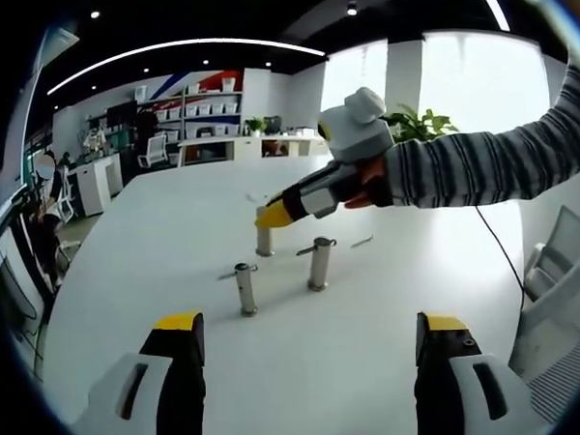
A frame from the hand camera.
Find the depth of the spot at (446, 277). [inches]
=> 9.6 in
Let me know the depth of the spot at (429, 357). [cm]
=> 5.5 cm
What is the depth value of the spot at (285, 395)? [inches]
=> 4.7 in
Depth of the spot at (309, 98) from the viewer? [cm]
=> 441.4 cm
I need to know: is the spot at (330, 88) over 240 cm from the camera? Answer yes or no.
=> yes
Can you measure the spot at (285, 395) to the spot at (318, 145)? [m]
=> 3.450 m
